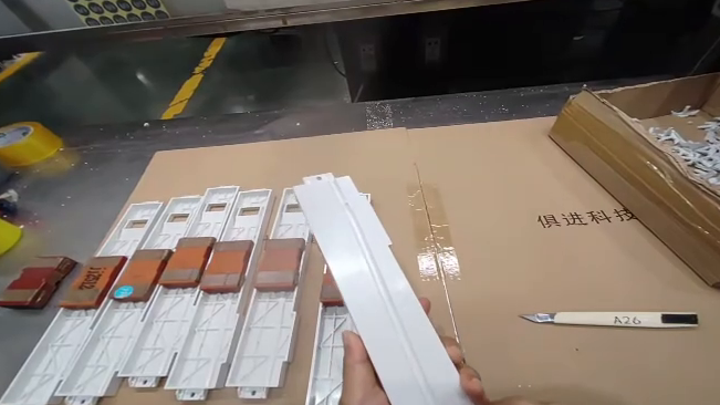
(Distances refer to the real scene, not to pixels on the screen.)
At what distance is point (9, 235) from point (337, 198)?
56.3 centimetres

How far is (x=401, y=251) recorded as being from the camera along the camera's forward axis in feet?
1.352

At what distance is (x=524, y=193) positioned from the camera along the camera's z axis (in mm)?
463

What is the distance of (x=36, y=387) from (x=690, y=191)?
71.0cm

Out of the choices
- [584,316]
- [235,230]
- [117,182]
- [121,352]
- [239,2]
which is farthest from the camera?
[117,182]

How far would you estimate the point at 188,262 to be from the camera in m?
0.423

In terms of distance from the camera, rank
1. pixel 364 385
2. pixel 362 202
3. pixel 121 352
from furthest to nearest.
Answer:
pixel 121 352
pixel 362 202
pixel 364 385

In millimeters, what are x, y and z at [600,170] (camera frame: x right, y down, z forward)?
(315, -55, 450)

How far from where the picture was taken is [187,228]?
0.487 m

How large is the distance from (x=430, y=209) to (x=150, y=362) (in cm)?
38.2

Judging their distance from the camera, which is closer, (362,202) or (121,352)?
(362,202)

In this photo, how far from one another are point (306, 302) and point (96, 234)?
0.363 m

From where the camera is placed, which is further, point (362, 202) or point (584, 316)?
point (584, 316)

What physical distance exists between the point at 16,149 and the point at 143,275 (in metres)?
0.503

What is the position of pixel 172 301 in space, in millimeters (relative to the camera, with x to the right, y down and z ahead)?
(-217, 153, 409)

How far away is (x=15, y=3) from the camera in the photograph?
55.0 centimetres

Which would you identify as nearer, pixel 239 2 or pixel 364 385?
pixel 364 385

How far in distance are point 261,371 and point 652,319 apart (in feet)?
1.251

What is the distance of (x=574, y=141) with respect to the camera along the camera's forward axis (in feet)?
1.600

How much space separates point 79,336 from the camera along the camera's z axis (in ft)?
1.290

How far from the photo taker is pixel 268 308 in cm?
37.7

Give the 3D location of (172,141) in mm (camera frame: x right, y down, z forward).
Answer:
(-346, -147, 679)

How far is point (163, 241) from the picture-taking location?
1.558 feet
